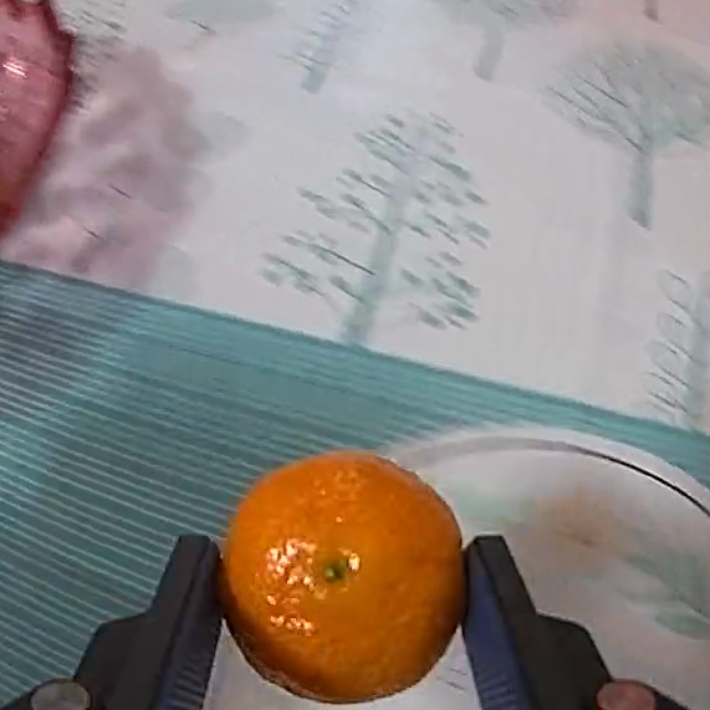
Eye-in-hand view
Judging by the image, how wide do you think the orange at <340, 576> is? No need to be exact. approximately 35 millimeters
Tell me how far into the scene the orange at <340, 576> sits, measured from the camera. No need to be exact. approximately 101 millimeters
